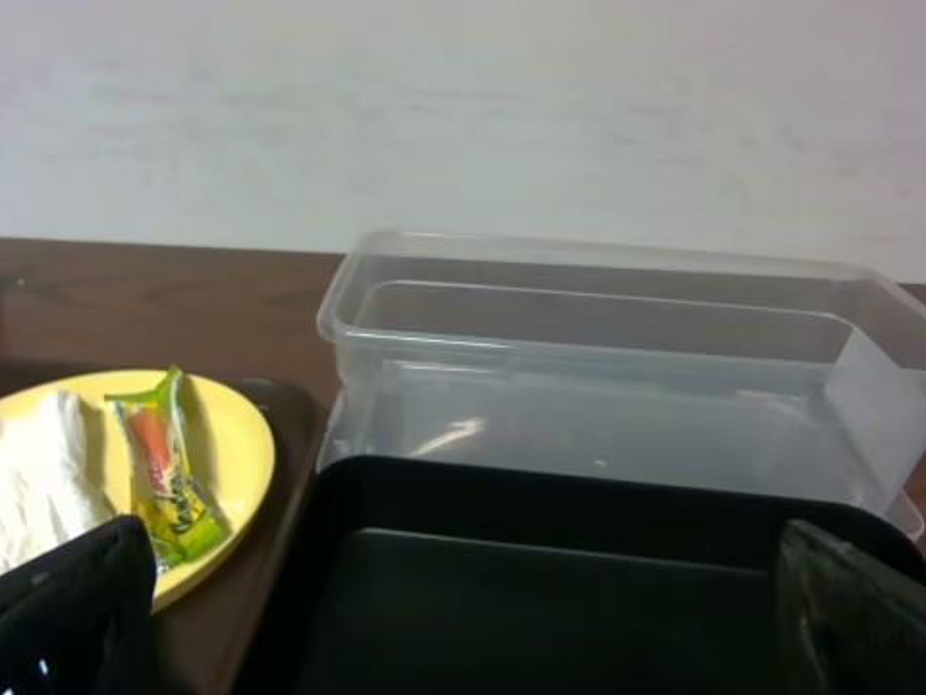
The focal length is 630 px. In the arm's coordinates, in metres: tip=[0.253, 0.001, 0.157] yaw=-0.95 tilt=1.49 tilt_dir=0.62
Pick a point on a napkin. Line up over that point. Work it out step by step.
Napkin: at (16, 491)
Where the gripper would land: below the picture
Gap right in the picture ≈ -0.213 m
Gap up in the picture ≈ 0.162 m
Picture right, in the arm's axes = (cos(yaw), sin(yaw)) = (cos(-0.95), sin(-0.95)) = (0.582, -0.813)
Picture up, in the arm's axes = (-sin(yaw), cos(yaw)) = (0.813, 0.582)
Move = gap right · picture right + gap up · picture up = -0.213 · (0.582, -0.813) + 0.162 · (0.813, 0.582) = (0.008, 0.267) m
New position = tip + move = (0.253, 0.001) + (0.008, 0.267) = (0.261, 0.268) m
Length of the move = √(0.008² + 0.267²) = 0.267 m
Lined up before moving (within 0.02 m)? 0.267 ≥ 0.02, so no
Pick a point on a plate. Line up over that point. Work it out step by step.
Plate: at (228, 444)
Where the gripper would land: below the picture
Gap right in the picture ≈ -0.125 m
Gap up in the picture ≈ 0.212 m
Picture right, in the arm's axes = (cos(yaw), sin(yaw)) = (cos(-0.95), sin(-0.95)) = (0.582, -0.813)
Picture up, in the arm's axes = (-sin(yaw), cos(yaw)) = (0.813, 0.582)
Move = gap right · picture right + gap up · picture up = -0.125 · (0.582, -0.813) + 0.212 · (0.813, 0.582) = (0.100, 0.225) m
New position = tip + move = (0.253, 0.001) + (0.100, 0.225) = (0.353, 0.226) m
Length of the move = √(0.100² + 0.225²) = 0.246 m
Lined up before moving (within 0.02 m)? 0.246 ≥ 0.02, so no
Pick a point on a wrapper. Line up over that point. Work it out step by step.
Wrapper: at (159, 481)
Where the gripper would land: below the picture
Gap right in the picture ≈ -0.152 m
Gap up in the picture ≈ 0.181 m
Picture right, in the arm's axes = (cos(yaw), sin(yaw)) = (cos(-0.95), sin(-0.95)) = (0.582, -0.813)
Picture up, in the arm's axes = (-sin(yaw), cos(yaw)) = (0.813, 0.582)
Move = gap right · picture right + gap up · picture up = -0.152 · (0.582, -0.813) + 0.181 · (0.813, 0.582) = (0.059, 0.229) m
New position = tip + move = (0.253, 0.001) + (0.059, 0.229) = (0.312, 0.230) m
Length of the move = √(0.059² + 0.229²) = 0.236 m
Lined up before moving (within 0.02 m)? 0.236 ≥ 0.02, so no
